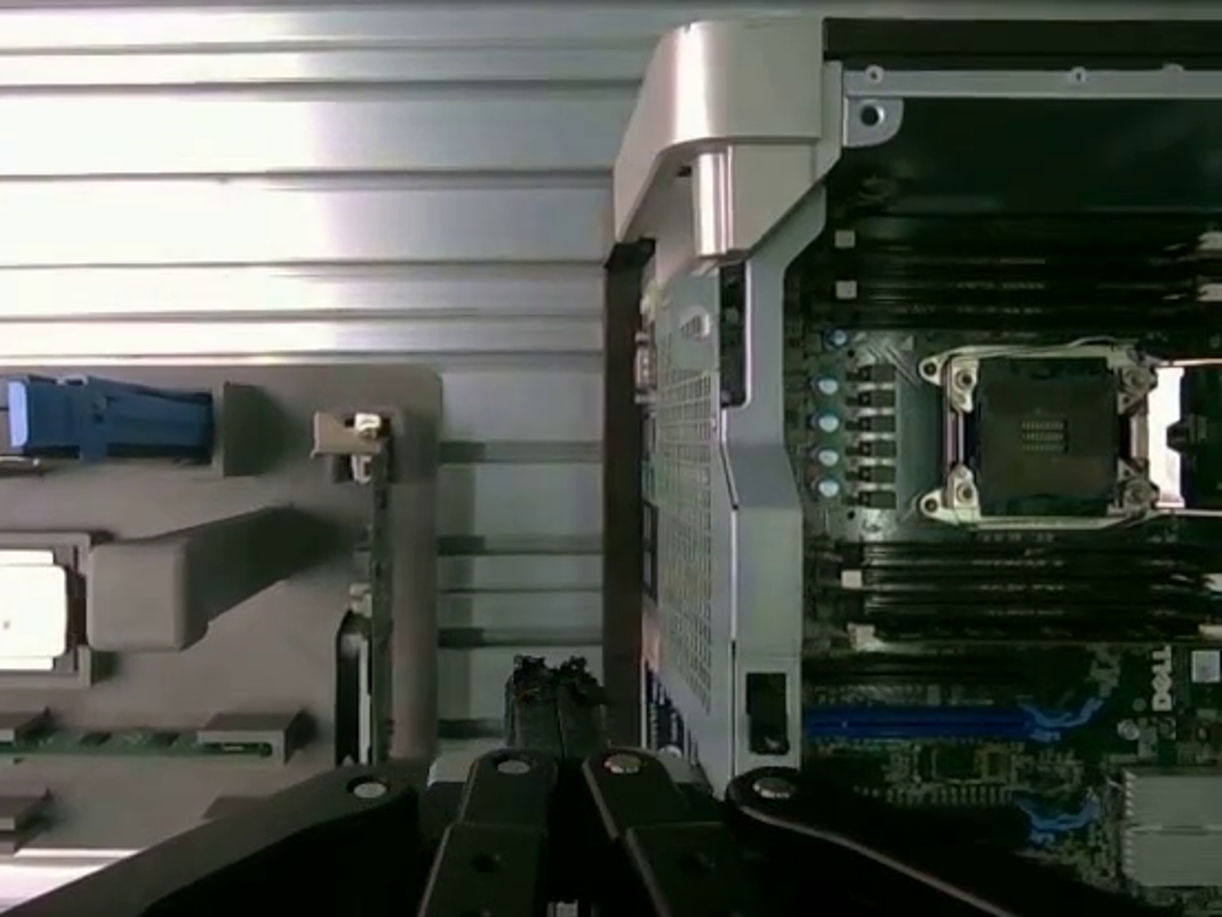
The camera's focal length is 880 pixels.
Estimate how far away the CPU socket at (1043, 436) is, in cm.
35.4
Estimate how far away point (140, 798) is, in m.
0.373
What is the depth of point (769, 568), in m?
0.209
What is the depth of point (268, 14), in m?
0.383
